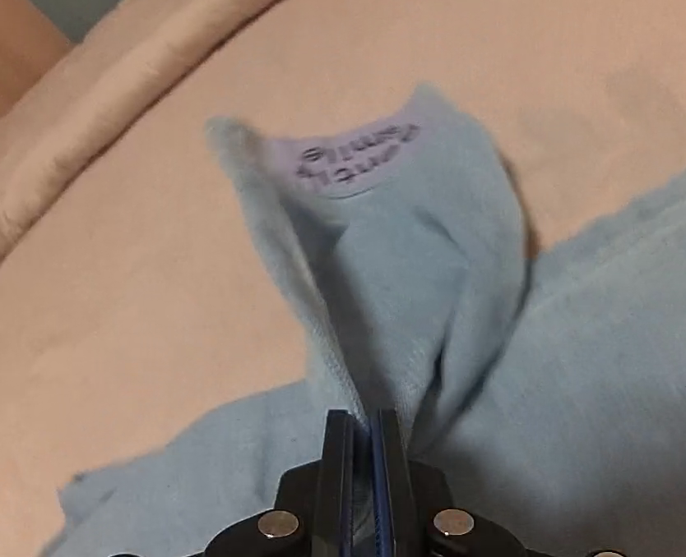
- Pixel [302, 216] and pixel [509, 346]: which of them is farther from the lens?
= pixel [302, 216]
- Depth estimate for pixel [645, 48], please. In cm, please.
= 20
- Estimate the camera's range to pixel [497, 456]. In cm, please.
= 15
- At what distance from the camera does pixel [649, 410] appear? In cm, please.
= 13
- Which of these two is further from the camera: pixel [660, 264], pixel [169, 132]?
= pixel [169, 132]
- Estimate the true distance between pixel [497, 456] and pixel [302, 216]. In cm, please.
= 13
